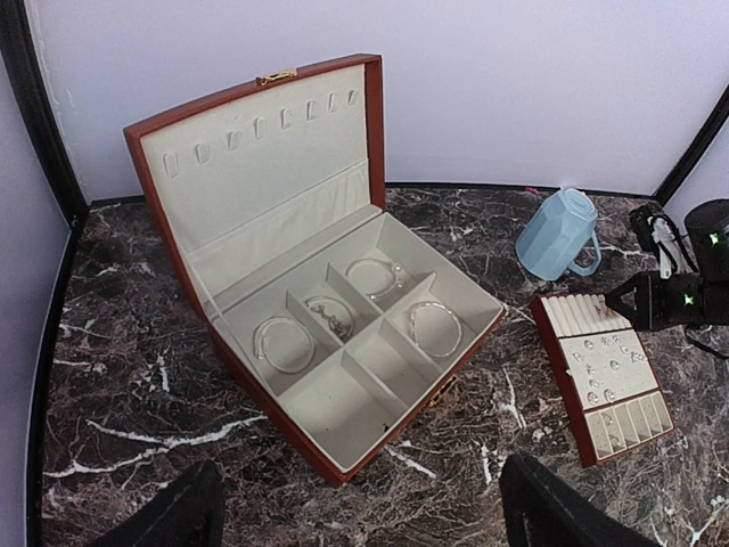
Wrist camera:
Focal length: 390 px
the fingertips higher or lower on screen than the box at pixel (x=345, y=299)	lower
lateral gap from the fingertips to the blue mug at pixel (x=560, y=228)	right: 24.6 centimeters
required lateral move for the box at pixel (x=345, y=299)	left
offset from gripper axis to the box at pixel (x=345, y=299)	left: 1.4 centimeters; down: 10.3 centimeters
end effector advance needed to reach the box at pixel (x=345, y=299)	30.3 centimeters
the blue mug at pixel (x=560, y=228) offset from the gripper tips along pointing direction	35.5 centimeters
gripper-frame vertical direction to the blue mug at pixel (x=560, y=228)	down
